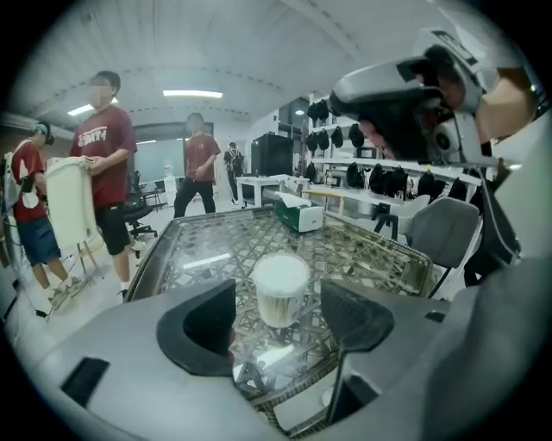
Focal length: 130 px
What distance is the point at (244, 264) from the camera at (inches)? Approx. 10.0 in.
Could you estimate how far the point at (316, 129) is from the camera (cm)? Approx. 153.6 cm.
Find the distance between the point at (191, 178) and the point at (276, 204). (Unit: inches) Approx. 63.2 in.
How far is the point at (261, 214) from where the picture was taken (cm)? Approx. 54.9 cm.
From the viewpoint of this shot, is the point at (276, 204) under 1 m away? Yep.
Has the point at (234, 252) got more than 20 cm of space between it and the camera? Yep.
